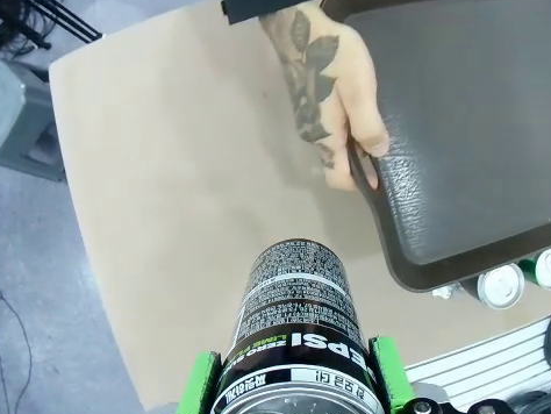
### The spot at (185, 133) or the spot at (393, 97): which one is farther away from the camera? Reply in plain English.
I'd go with the spot at (185, 133).

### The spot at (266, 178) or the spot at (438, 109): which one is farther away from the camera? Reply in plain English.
I'd go with the spot at (266, 178).

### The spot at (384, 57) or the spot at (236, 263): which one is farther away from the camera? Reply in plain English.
I'd go with the spot at (236, 263).

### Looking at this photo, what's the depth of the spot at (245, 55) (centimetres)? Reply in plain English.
56.1 centimetres.

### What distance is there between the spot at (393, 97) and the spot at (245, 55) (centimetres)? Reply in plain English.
Somewhere around 26.0 centimetres.

